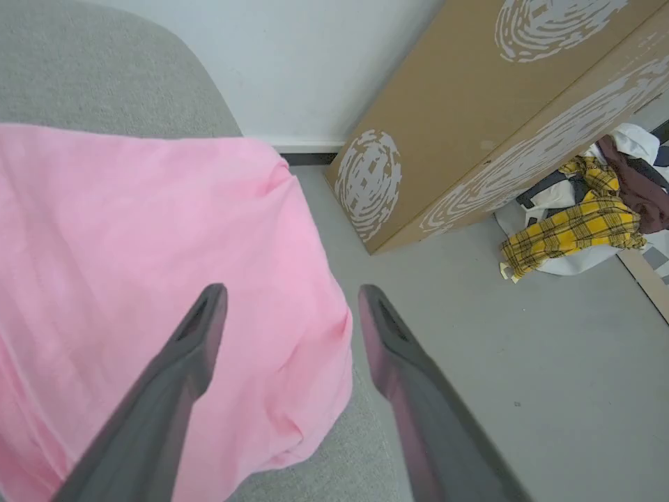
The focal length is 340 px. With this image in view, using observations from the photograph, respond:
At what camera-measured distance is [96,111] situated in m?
0.210

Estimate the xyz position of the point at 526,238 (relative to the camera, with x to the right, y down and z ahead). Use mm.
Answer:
(483, -33, 924)

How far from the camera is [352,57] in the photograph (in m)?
0.647

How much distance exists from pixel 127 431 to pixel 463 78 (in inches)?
25.60

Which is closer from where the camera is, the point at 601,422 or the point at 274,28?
the point at 274,28

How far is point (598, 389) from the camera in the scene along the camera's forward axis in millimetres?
850

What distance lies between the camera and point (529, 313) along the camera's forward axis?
885mm

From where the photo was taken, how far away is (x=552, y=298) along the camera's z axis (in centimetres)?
95.8

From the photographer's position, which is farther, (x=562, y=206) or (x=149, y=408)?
(x=562, y=206)

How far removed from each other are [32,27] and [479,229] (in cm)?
97.5

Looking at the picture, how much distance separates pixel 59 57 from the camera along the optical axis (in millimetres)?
217

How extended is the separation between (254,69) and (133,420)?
0.606 meters

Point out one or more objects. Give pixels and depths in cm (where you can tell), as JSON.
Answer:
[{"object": "grey floor", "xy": [547, 362], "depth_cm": 82.4}, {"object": "light pink garment", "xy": [115, 278]}, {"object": "grey cushion", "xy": [24, 69], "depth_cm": 19.6}, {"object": "brown cardboard box", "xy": [477, 105], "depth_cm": 56.5}]

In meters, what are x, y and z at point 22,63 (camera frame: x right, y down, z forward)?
(-0.206, -0.126, 0.197)

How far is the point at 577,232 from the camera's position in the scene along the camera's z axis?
0.814m

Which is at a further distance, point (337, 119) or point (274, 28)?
point (337, 119)

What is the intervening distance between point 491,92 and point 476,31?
0.100 m

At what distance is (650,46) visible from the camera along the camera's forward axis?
1.597ft
